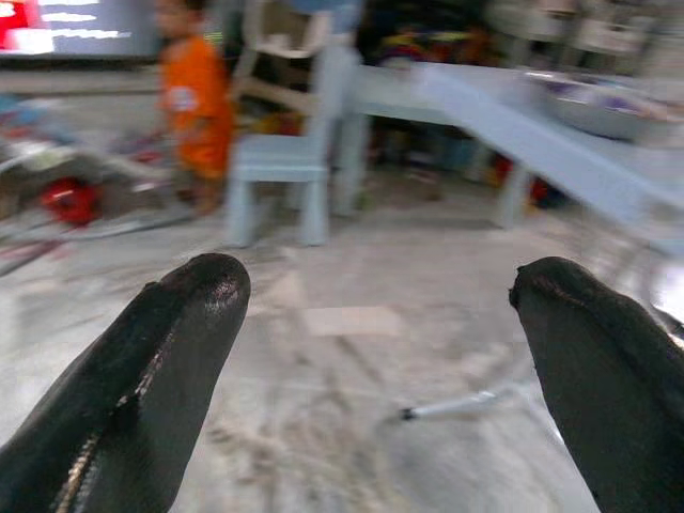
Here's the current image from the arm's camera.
Compared with the spot at pixel (549, 152), is the spot at pixel (56, 333) closer to the camera?
nope

The spot at pixel (617, 199) and the spot at pixel (499, 447): distance?
757 mm

between the spot at pixel (620, 387) and the spot at pixel (617, 199) which is further from camera
the spot at pixel (617, 199)

Need to know the nearer one: the spot at pixel (554, 130) or the spot at pixel (499, 447).
the spot at pixel (554, 130)

How far off is the spot at pixel (391, 387) from whoever took this picture?
1032 mm

How much is the distance from the spot at pixel (56, 333) to the spot at pixel (620, 387)?
1222 mm

